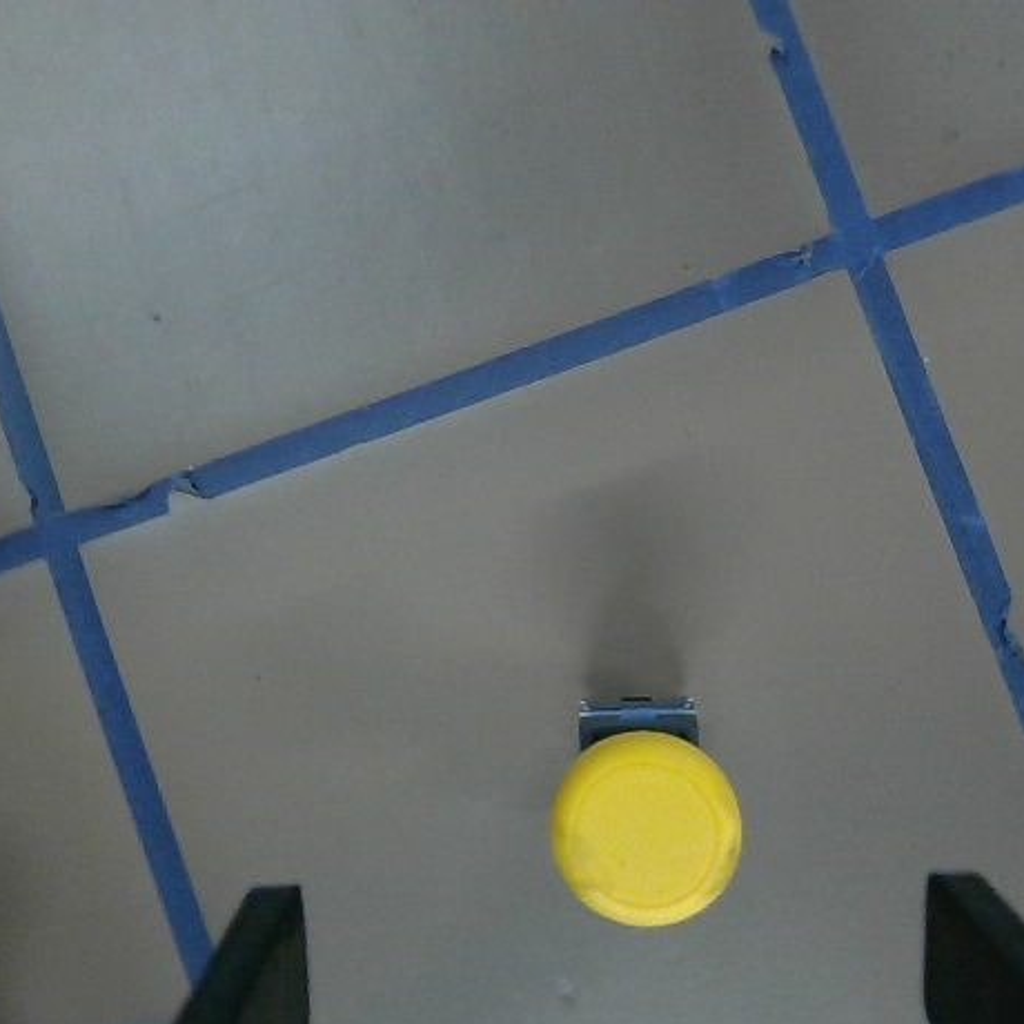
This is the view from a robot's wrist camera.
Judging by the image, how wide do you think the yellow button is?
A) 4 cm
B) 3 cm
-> A
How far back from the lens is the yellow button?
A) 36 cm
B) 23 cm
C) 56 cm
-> B
